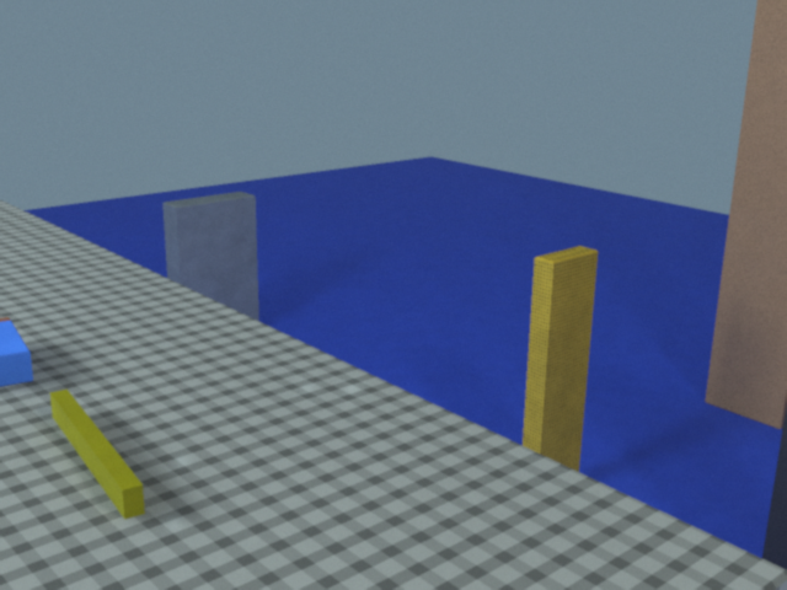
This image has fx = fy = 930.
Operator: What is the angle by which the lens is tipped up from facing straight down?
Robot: About 72°.
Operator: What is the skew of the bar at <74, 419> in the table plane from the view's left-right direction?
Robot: About 57°.
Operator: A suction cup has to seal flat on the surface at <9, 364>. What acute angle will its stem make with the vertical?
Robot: About 90°.
